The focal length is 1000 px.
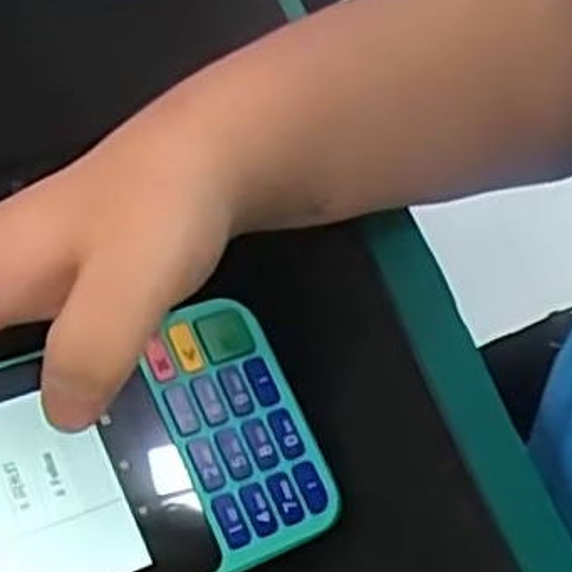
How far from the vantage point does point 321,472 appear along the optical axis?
0.891 ft

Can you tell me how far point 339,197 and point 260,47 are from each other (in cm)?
5.2

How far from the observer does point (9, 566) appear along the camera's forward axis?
234 mm

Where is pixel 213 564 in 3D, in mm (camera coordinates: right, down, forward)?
(-18, 70, 249)

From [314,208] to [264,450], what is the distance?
81mm

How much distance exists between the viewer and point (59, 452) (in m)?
0.248

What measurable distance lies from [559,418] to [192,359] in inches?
7.17

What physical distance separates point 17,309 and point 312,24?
0.469ft

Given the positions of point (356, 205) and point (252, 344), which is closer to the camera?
point (252, 344)

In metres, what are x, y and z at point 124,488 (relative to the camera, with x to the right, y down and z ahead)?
(-0.041, 0.052, 0.251)

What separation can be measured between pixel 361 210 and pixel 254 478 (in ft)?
0.337

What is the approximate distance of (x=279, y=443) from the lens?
270mm

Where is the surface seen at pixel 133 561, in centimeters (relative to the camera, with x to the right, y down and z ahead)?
(-3.8, 6.8, 24.5)

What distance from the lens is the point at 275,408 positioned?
274 mm

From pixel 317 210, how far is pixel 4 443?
12.2cm

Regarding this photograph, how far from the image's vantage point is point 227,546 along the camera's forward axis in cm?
25.3

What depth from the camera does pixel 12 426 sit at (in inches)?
9.72

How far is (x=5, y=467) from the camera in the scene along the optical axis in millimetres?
243

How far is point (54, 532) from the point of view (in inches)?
9.47
